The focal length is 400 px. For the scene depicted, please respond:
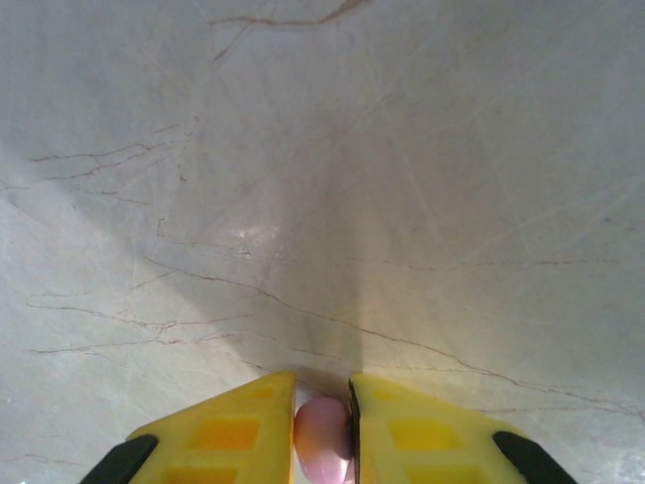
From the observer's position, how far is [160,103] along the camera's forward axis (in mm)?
70

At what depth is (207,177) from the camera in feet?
0.245

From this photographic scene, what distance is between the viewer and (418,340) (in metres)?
0.080

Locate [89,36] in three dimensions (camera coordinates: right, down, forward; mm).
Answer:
(-39, -35, 67)

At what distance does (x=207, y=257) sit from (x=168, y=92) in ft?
0.110

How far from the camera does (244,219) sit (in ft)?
0.253

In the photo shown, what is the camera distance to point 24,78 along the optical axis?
0.245 feet

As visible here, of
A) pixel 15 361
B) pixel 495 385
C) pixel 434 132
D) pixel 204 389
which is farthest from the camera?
pixel 15 361

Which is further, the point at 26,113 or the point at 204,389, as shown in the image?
the point at 204,389

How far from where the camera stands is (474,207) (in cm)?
6.4

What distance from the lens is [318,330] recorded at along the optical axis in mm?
86

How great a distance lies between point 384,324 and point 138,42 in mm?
68

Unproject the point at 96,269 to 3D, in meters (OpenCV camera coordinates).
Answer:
(-0.054, 0.006, 0.096)

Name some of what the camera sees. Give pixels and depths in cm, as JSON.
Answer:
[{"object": "pink earbud", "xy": [323, 436], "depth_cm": 8.7}, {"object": "marble table", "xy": [323, 151], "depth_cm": 6.6}]

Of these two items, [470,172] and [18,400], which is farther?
[18,400]

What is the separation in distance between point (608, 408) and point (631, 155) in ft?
0.167

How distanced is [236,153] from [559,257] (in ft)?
0.189

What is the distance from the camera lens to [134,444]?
0.061 metres
